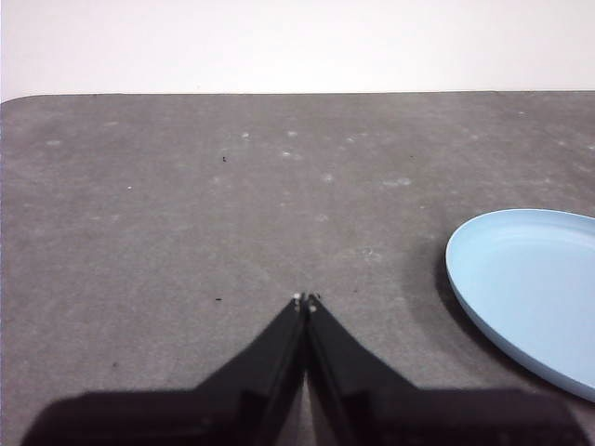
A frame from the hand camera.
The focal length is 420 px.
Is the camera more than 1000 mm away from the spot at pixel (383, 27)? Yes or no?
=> no
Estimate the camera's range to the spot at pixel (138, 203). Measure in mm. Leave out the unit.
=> 408
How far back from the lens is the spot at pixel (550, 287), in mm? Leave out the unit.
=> 320
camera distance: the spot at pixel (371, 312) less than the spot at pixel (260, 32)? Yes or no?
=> yes
